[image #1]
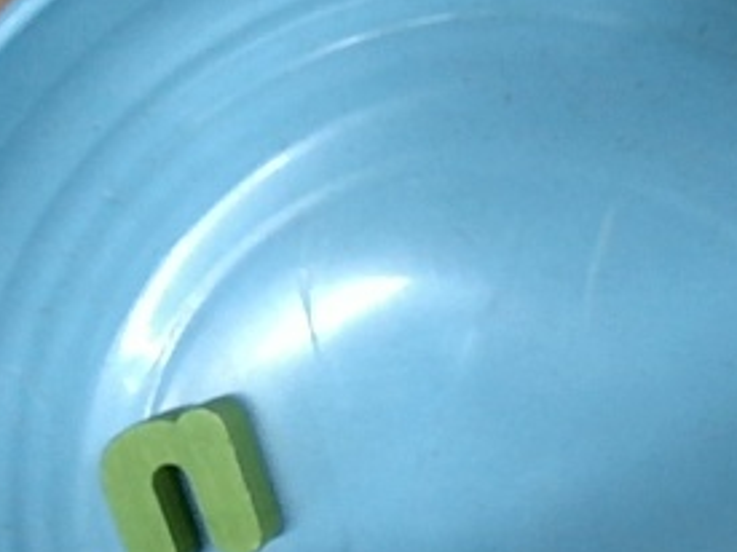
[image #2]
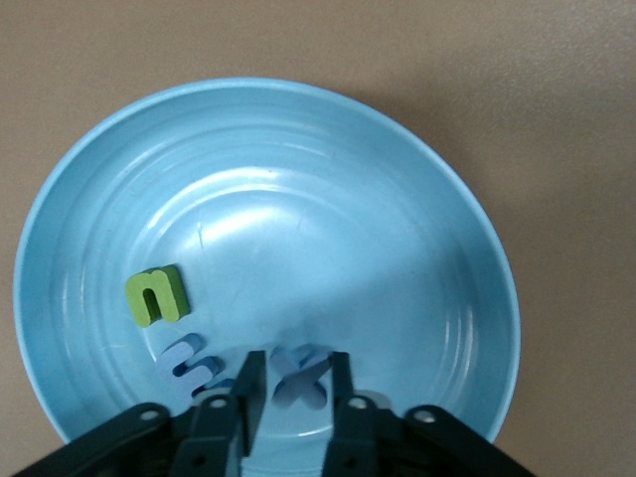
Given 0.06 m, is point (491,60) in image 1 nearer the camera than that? No
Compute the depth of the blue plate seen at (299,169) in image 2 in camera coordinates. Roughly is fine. Maybe 0.15 m.
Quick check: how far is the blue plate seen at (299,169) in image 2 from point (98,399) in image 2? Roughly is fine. Around 0.14 m.
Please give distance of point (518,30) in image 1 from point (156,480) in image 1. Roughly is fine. Close to 0.08 m.
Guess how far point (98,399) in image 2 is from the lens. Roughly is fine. Close to 0.18 m.
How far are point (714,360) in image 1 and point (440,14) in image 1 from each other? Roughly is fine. Around 0.06 m.
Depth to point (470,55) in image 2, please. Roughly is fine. Somewhere near 0.14 m.
